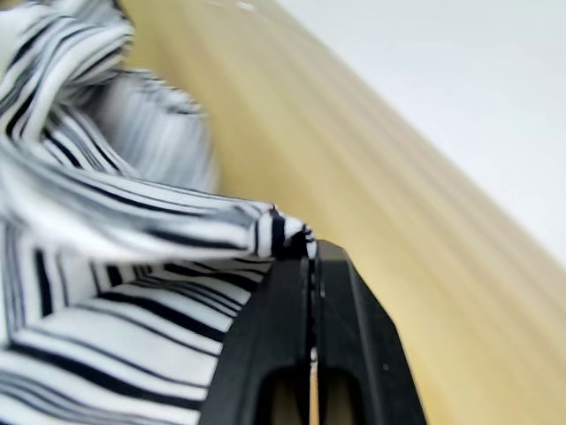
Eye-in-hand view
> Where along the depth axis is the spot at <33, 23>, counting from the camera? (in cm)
Roughly 17.1 cm from the viewpoint.
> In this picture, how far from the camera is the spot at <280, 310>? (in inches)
2.4 in, roughly.
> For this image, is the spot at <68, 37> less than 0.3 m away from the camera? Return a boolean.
True
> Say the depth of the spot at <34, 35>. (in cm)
The camera is 17.4 cm from the spot at <34, 35>.
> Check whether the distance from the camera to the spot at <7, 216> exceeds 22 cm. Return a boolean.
False
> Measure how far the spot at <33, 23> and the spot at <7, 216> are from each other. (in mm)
I get 136 mm.
